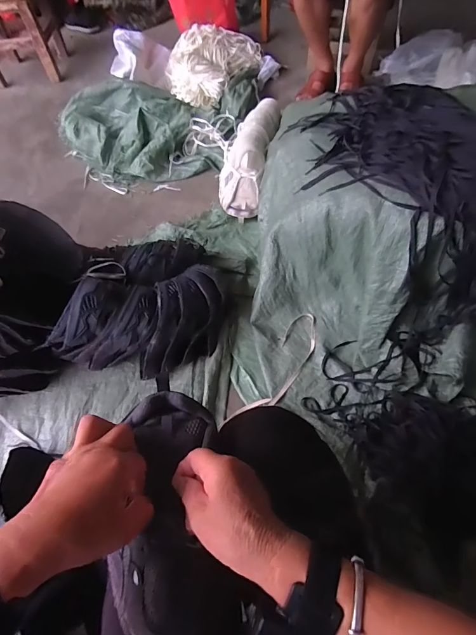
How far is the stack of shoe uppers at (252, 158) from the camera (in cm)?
112.1
